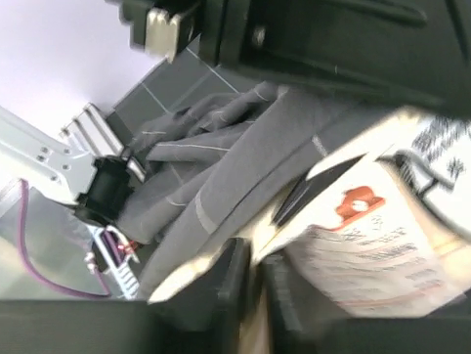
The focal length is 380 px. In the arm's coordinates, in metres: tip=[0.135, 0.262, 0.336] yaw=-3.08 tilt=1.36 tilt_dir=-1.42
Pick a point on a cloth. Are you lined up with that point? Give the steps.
Cloth: at (277, 138)
Spot straight below the gripper: (253, 247)
Offset right in the picture ≈ 0.021 m
Offset up in the picture ≈ 0.028 m
Picture right, in the arm's axes = (cos(yaw), sin(yaw)) = (cos(-3.08), sin(-3.08)) = (-0.998, -0.062)
Picture up, in the arm's axes = (-sin(yaw), cos(yaw)) = (0.062, -0.998)
Move = offset right × picture right + offset up × picture up = 0.021 × (-0.998, -0.062) + 0.028 × (0.062, -0.998) = (-0.019, -0.029) m
New position = tip + move = (0.135, 0.262) + (-0.019, -0.029) = (0.116, 0.233) m
Distance to move = √((-0.019)² + (-0.029)²) = 0.035 m
Lined up (within 0.02 m)? 0.035 ≥ 0.02, so no
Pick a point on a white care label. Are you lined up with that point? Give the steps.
White care label: at (366, 254)
Spot straight below the gripper: (253, 247)
Offset right in the picture ≈ 0.044 m
Offset up in the picture ≈ -0.013 m
Picture right, in the arm's axes = (cos(yaw), sin(yaw)) = (cos(-3.08), sin(-3.08)) = (-0.998, -0.062)
Picture up, in the arm's axes = (-sin(yaw), cos(yaw)) = (0.062, -0.998)
Move = offset right × picture right + offset up × picture up = 0.044 × (-0.998, -0.062) + (-0.013) × (0.062, -0.998) = (-0.045, 0.010) m
New position = tip + move = (0.135, 0.262) + (-0.045, 0.010) = (0.090, 0.272) m
Distance to move = √((-0.045)² + 0.010²) = 0.046 m
Lined up (within 0.02 m)? 0.046 ≥ 0.02, so no
